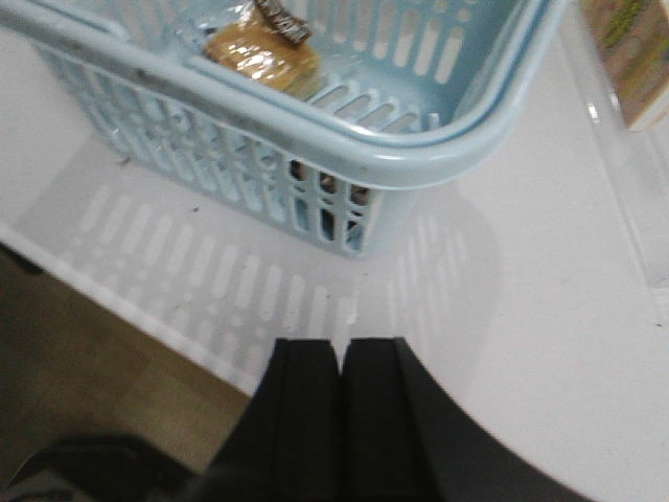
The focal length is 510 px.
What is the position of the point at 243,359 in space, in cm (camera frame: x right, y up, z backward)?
(-6.1, -8.4, -35.8)

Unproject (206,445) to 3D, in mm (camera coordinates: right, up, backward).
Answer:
(-269, -444, -1118)

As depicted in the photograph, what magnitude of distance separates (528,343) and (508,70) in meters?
0.213

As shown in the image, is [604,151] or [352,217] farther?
[604,151]

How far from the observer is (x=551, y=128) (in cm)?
45.1

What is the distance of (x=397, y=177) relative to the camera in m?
0.211

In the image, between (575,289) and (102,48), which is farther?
(575,289)

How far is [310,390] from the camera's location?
94mm

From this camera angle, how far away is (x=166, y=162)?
38.3cm

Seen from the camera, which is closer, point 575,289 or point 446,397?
point 446,397

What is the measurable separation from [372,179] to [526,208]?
247 millimetres

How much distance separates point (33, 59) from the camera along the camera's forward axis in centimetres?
46.2

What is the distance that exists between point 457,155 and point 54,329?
1.240 metres

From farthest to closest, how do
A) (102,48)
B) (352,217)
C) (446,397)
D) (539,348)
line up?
(539,348)
(352,217)
(102,48)
(446,397)

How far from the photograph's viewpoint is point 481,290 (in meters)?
0.387

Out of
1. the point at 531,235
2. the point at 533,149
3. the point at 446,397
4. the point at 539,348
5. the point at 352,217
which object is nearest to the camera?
the point at 446,397

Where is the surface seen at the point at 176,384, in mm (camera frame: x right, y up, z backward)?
(-349, -327, -1165)

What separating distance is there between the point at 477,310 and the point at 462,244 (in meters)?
0.053

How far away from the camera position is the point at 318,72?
1.389 feet

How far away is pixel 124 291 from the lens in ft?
1.231

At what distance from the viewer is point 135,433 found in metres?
1.117

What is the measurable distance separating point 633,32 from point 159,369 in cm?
109.0

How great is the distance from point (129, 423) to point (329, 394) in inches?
46.61
